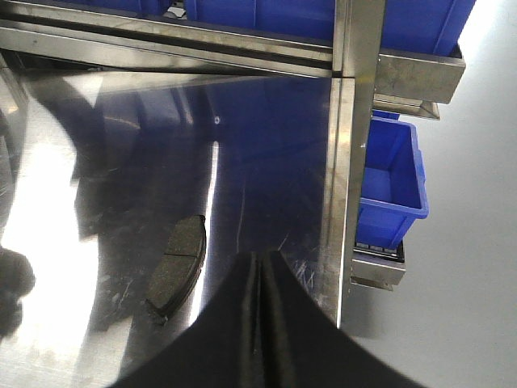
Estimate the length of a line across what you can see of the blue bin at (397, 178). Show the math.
Physical size ≈ 36.7 cm
Edge pixels: (389, 247), (404, 123)
Size in pixels = √((404 - 389)² + (247 - 123)²) = 125 px
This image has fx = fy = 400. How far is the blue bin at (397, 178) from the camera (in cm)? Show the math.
Depth = focal length · physical size / size in pixels = 400 · 36.7 / 125 = 117.4 cm
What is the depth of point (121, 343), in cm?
32.4
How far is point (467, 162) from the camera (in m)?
1.535
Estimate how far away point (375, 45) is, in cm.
55.3
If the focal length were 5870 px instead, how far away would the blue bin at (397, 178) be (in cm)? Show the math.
Depth = focal length · physical size / size in pixels = 5870 · 36.7 / 125 = 1723.4 cm
